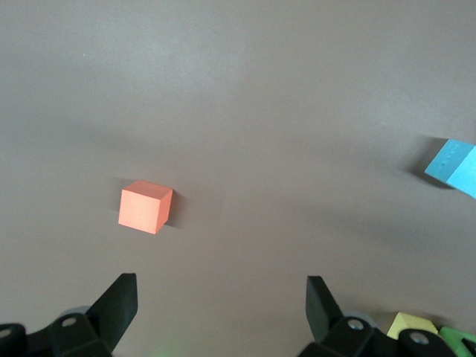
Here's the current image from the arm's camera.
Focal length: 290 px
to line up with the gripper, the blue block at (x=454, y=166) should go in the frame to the left.
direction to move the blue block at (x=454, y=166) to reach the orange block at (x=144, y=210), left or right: left
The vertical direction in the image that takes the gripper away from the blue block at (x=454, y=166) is down.
